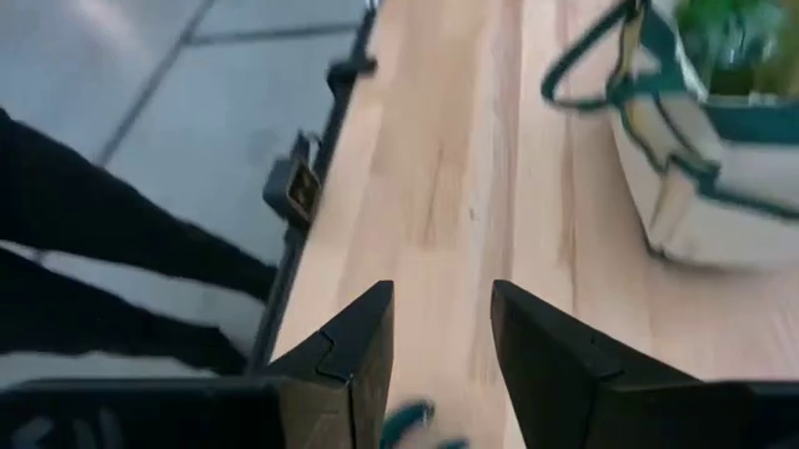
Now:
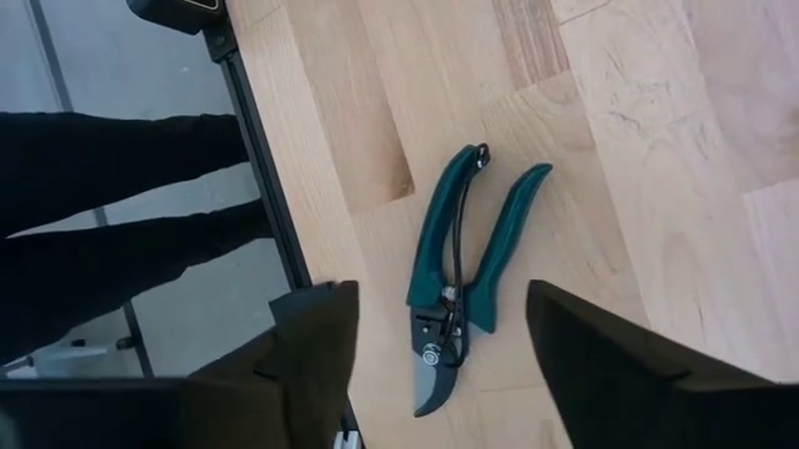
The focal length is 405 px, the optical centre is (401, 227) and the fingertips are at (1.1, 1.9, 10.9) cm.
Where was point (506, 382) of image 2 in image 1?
out of view
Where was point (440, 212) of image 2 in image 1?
[388, 432]
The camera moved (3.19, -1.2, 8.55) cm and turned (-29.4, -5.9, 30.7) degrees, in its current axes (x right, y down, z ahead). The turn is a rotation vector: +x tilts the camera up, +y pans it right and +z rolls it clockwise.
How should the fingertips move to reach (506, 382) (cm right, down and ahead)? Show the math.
Match in image 1: out of view, so can't triangulate
Estimated depth ≈ 22.1 cm
Right of the camera = (x − centre x) × depth / focal length = (506 − 401) × 22.1 / 405 = 5.7 cm
Down from the camera = (y − centre y) × depth / focal length = (382 − 227) × 22.1 / 405 = 8.5 cm
From the fingertips = (right, down, depth) − fingertips = (5.7, 8.5, 22.1) − (1.1, 1.9, 10.9) = (4.6, 6.6, 11.2) cm
If I closed now, would that point be between the fingertips? no
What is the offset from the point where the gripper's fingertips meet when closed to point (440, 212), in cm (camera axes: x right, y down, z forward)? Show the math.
Match in image 1: (388, 432)
Lens distortion: small
With the camera's turn undone = (388, 432) rotated by (29.4, 5.9, -30.7) degrees = (473, 188)
Shift in x = 473 − 440 = 33 px
Pixels from centre = 473 − 401 = 72 px
Depth = (focal length × move right − pixels from centre × move ahead) / shift = (405 × 3.19 − 72 × 8.55) / 33 = (1291.95 − 615.6) / 33 = 676.35 / 33 = 20.5 cm
Right of the camera = (x − centre x) × depth / focal length = (440 − 401) × 20.5 / 405 = 2.0 cm
Down from the camera = (y − centre y) × depth / focal length = (212 − 227) × 20.5 / 405 = -0.8 cm
From the fingertips = (right, down, depth) − fingertips = (2.0, -0.8, 20.5) − (1.1, 1.9, 10.9) = (0.9, -2.7, 9.6) cm
If I closed now, would that point be between the fingertips? no
